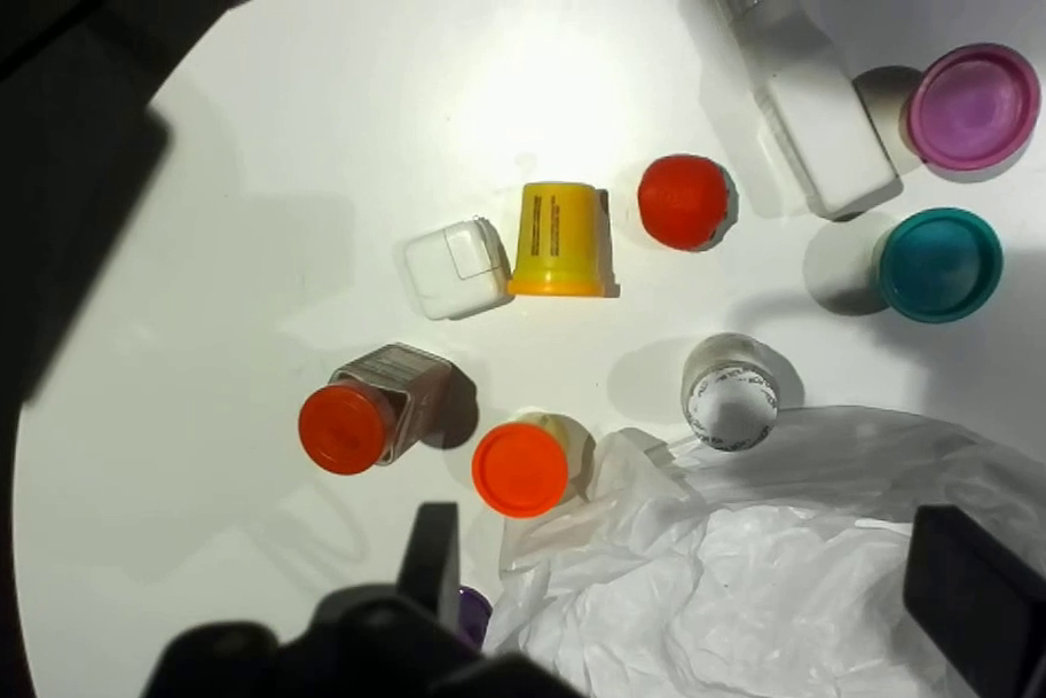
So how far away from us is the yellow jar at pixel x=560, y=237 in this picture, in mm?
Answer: 417 mm.
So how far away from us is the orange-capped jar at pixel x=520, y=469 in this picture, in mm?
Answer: 443 mm.
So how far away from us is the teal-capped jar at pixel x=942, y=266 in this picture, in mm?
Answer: 376 mm.
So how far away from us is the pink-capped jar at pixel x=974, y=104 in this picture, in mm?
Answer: 358 mm.
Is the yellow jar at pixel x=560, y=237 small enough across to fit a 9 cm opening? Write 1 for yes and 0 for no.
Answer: 1
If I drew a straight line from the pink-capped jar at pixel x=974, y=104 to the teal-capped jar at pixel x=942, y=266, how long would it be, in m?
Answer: 0.068 m.
